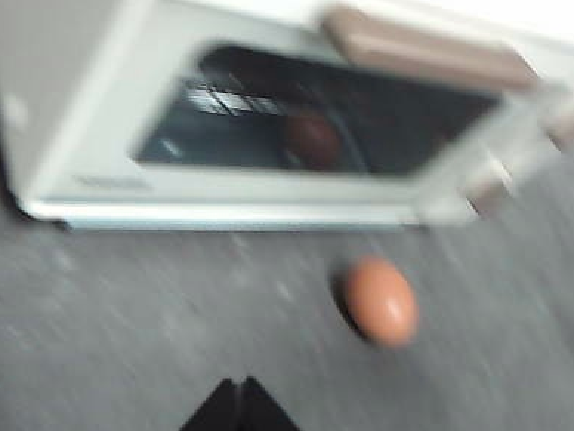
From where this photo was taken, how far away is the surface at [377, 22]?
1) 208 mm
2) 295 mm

2) 295 mm

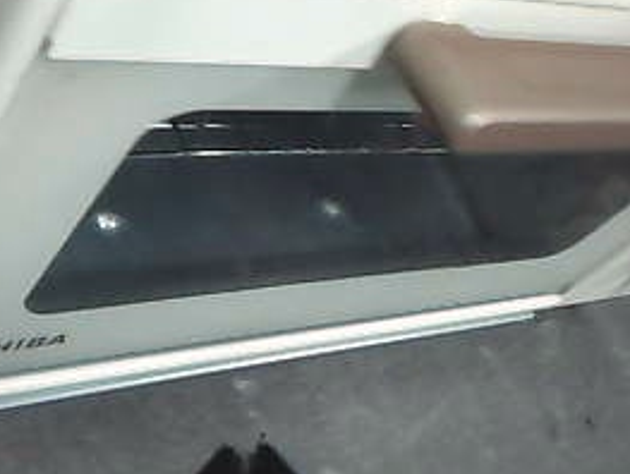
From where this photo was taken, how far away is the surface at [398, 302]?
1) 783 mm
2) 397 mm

2) 397 mm

